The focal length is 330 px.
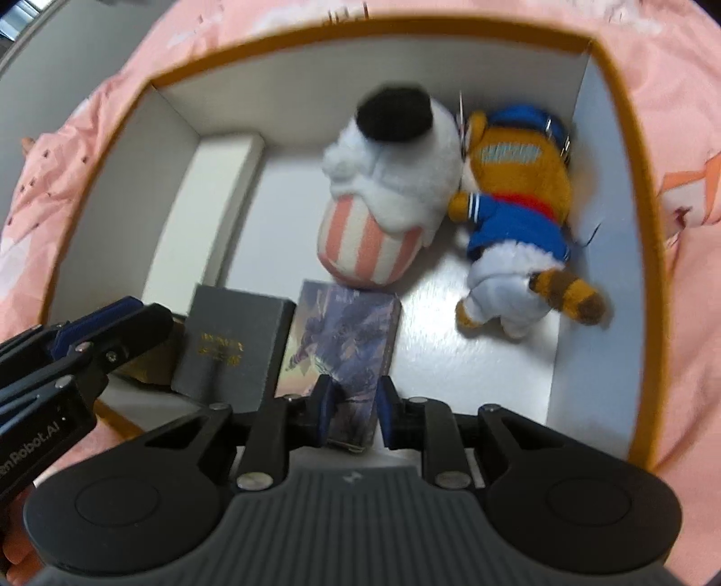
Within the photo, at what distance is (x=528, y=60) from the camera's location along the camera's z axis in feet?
0.39

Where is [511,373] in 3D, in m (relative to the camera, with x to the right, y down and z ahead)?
(0.089, 0.040, 0.174)

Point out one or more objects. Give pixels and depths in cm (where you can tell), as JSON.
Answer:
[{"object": "striped cup", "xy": [383, 189], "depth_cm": 15.2}, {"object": "illustrated purple box", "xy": [342, 342], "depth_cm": 17.8}, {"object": "white block", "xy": [207, 202], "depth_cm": 23.5}, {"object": "orange-rimmed open box", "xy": [630, 149]}]

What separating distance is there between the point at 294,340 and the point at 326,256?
0.167 feet

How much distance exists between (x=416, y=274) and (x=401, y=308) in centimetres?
2.3

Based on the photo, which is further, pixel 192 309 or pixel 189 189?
pixel 189 189

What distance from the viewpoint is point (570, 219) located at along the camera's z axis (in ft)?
0.53

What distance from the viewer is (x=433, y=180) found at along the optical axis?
0.511 ft

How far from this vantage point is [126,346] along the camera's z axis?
12.6 centimetres

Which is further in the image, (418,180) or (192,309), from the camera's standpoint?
(192,309)

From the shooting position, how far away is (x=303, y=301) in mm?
193

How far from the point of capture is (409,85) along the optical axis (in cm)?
15.9

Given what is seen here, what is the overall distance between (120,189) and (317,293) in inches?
6.96

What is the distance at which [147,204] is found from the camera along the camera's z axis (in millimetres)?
229

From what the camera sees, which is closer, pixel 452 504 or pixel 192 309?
pixel 452 504

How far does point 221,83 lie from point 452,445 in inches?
9.48

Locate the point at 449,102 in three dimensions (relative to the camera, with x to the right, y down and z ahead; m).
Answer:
(0.054, -0.115, 0.163)

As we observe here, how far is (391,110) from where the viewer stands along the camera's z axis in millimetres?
133
